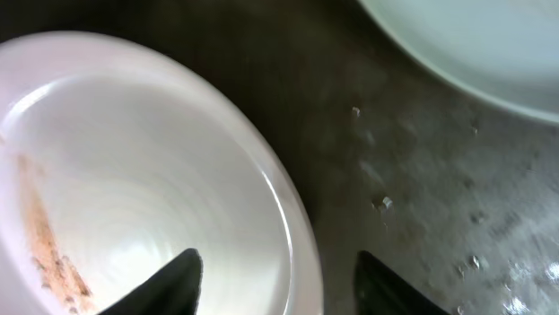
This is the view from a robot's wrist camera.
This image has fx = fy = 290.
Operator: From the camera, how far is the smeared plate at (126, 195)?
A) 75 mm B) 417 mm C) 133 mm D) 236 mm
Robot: C
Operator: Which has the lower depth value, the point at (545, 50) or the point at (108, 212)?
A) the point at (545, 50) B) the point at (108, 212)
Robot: A
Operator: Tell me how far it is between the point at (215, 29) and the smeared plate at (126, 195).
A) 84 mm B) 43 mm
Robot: A
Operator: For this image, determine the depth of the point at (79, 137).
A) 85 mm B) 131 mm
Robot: B
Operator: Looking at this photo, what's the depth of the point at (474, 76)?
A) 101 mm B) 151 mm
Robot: A
